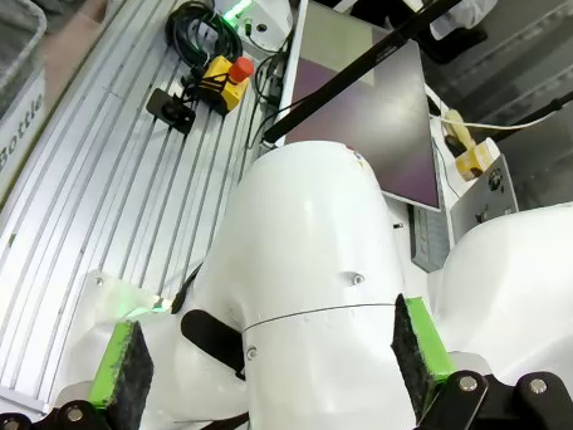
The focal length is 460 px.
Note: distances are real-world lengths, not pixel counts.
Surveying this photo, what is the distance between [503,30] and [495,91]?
53.8 centimetres

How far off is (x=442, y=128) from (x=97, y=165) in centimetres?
96.8

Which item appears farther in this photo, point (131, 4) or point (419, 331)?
point (131, 4)

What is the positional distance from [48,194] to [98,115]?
15.9 centimetres

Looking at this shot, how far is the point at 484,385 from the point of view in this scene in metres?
0.096

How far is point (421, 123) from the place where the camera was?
102.6 centimetres

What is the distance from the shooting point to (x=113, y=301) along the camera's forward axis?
0.539 metres

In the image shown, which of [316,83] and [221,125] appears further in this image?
[316,83]

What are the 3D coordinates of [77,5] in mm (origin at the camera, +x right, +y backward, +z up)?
(-265, -499, 270)

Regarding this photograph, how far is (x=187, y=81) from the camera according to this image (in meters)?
0.784

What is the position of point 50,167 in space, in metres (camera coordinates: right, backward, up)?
(-0.311, -0.546, 0.061)

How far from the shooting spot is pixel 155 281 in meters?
0.602

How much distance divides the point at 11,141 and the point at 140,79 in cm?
40.4

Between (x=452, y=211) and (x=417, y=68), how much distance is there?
408mm

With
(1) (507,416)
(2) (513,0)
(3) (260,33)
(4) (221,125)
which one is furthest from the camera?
(2) (513,0)

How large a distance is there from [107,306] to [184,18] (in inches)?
22.81

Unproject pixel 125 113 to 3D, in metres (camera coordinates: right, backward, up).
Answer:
(-0.249, -0.664, 0.157)

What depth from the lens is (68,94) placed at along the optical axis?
60.1 centimetres

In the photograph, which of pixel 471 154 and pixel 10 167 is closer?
pixel 10 167

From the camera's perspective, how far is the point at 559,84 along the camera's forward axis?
115.80 inches

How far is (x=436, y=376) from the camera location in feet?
0.344

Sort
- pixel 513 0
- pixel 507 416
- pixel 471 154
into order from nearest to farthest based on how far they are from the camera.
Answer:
pixel 507 416 < pixel 471 154 < pixel 513 0

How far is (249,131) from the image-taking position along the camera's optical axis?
0.865 meters
